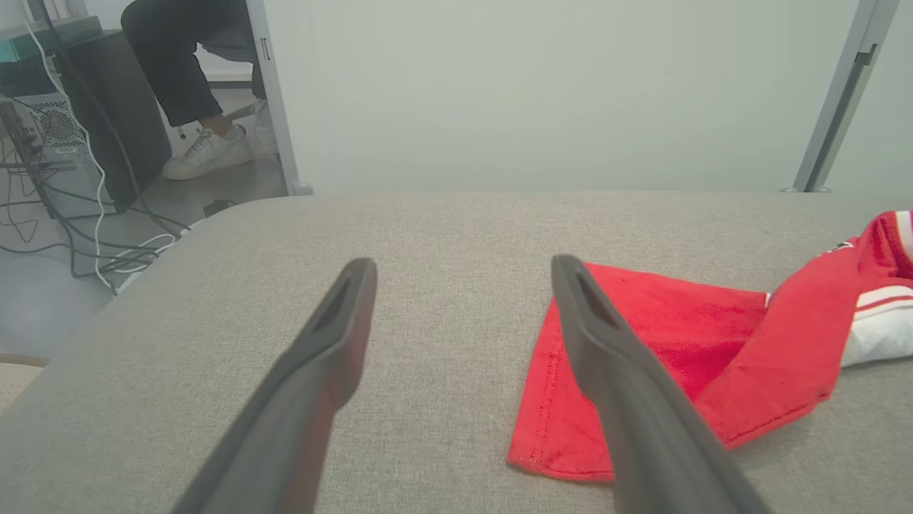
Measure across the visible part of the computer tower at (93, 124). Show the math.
Real size ≈ 41.4 cm
Edges: (18, 149), (157, 105)
Size in pixels = √((157 - 18)² + (149 - 105)²) = 146 px
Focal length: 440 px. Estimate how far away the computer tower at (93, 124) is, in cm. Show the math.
Depth = focal length · real size / size in pixels = 440 · 41.4 / 146 = 124.8 cm
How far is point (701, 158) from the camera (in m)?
0.819
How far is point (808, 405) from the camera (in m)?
0.221
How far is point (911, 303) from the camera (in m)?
0.267
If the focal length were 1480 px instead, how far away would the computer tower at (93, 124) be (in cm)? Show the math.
Depth = focal length · real size / size in pixels = 1480 · 41.4 / 146 = 419.7 cm
